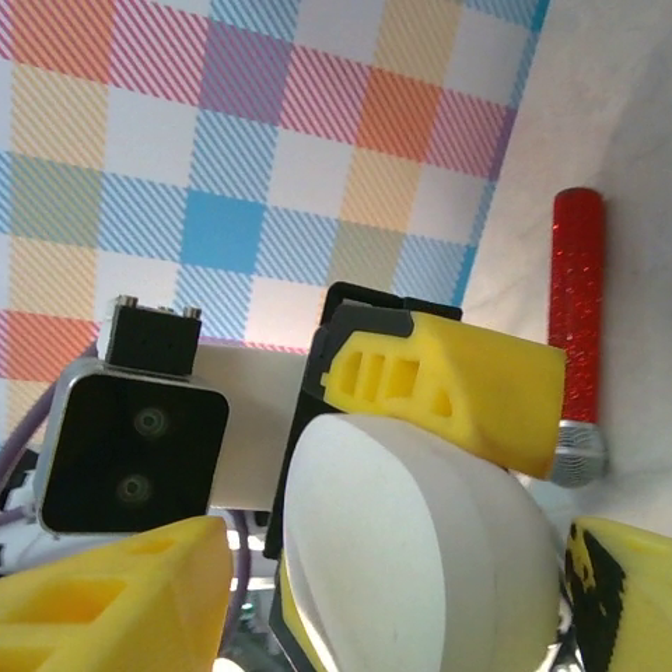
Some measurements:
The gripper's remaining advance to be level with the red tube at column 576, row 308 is 31.9 centimeters.
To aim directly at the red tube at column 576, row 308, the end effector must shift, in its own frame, down.
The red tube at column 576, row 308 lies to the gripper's right.
